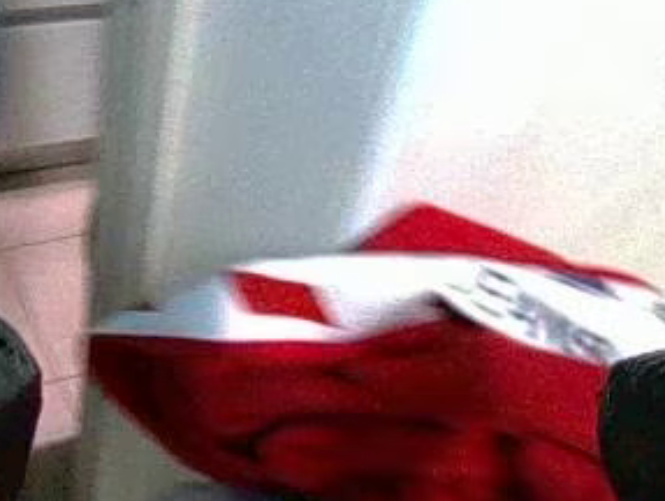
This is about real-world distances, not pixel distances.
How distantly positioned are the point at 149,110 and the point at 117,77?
25mm

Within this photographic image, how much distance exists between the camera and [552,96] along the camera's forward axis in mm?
306

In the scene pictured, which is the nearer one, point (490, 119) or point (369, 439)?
point (369, 439)

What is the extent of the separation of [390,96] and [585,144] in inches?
3.31

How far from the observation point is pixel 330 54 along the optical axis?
30.9 cm

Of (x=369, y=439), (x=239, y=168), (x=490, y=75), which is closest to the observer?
(x=369, y=439)

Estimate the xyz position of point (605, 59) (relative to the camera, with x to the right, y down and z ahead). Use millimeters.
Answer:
(85, -59, 306)

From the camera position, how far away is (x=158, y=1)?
37.0 cm

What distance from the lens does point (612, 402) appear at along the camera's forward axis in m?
0.103

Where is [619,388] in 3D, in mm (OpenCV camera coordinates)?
(30, 15, 102)

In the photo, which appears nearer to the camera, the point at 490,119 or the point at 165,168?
the point at 490,119

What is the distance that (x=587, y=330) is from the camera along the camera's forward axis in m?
0.215

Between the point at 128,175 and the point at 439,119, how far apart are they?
19.2 cm

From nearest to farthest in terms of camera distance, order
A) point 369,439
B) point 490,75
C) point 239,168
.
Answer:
point 369,439, point 490,75, point 239,168

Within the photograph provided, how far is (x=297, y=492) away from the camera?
0.733 feet

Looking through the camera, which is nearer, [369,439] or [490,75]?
[369,439]

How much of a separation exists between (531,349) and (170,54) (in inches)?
9.17

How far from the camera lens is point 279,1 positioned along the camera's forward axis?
326mm

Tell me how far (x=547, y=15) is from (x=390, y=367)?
126mm

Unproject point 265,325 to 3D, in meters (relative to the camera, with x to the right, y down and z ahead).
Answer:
(-0.015, 0.017, 0.212)

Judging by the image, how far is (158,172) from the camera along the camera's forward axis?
1.389ft

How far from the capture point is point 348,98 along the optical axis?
0.306 metres

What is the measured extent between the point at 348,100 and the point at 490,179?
5.5 centimetres
